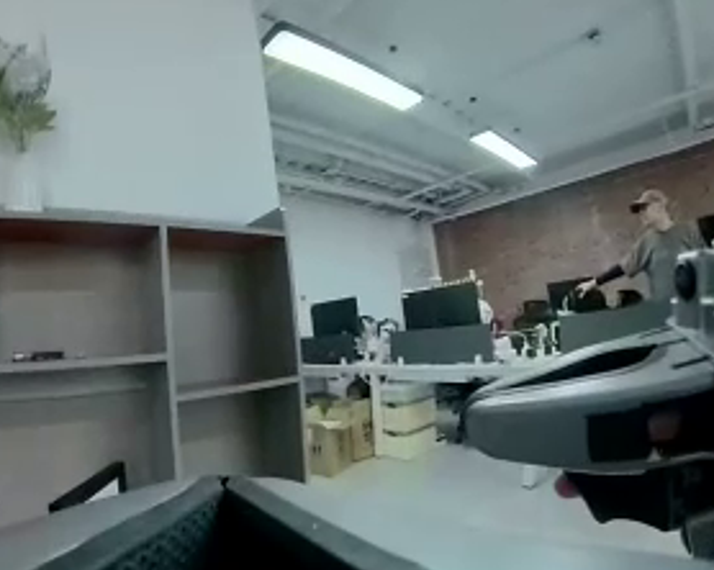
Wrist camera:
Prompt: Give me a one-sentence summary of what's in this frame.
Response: An office seen past grey gripper hardware, with an empty-looking shelf unit on the left, desks with monitors, cardboard boxes on the floor and a person in a cap at the right.

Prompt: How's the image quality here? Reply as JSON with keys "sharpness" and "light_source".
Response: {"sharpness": "soft, slightly blurry", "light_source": "overhead ceiling lights"}

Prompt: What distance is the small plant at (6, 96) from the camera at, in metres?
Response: Roughly 0.40m from the viewpoint.

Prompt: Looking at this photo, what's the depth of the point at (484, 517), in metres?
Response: 2.09m, roughly.

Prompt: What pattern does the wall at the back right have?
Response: Reddish-brown brickwork

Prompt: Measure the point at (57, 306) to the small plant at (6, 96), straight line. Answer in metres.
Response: roughly 0.37m

